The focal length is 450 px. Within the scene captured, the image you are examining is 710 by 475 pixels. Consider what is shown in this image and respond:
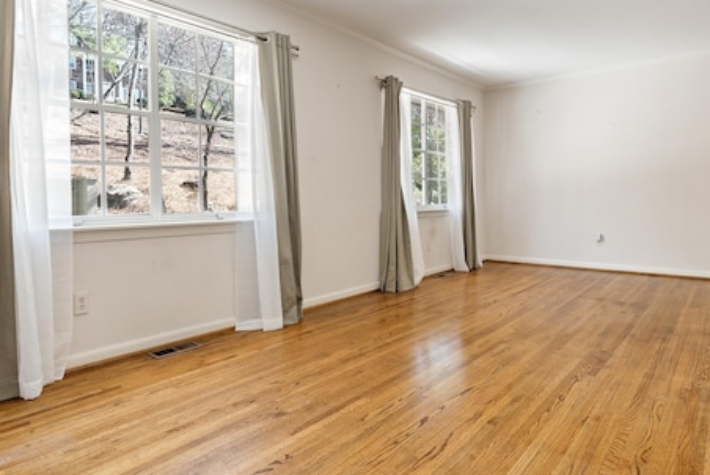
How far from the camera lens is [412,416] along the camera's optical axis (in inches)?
80.8

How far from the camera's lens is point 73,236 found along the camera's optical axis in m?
2.62

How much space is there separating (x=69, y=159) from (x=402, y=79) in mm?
3499

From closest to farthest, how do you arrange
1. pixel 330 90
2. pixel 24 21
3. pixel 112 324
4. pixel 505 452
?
pixel 505 452
pixel 24 21
pixel 112 324
pixel 330 90

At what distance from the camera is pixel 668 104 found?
198 inches

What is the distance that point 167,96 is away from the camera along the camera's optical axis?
305cm

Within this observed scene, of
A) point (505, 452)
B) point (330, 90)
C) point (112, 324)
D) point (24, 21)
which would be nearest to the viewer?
point (505, 452)

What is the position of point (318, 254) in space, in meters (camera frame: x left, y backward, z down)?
(0.32, -4.11, 0.14)

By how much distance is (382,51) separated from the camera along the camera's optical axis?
466cm

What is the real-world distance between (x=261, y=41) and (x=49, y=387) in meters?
2.60

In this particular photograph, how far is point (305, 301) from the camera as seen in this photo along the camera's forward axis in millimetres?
4022

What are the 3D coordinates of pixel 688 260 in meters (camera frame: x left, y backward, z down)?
(-3.90, -5.06, 0.26)

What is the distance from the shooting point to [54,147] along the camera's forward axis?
2484 millimetres

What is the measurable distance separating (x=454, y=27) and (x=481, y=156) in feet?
8.94

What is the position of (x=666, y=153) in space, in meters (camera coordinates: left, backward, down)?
(-3.72, -5.09, -1.01)

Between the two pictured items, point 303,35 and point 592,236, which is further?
point 592,236

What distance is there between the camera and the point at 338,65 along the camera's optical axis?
4.19m

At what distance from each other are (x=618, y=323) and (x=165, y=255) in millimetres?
3319

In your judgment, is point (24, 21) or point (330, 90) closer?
point (24, 21)

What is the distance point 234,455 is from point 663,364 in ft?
7.73

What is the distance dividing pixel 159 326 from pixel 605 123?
18.1 ft

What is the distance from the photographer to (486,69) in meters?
5.63
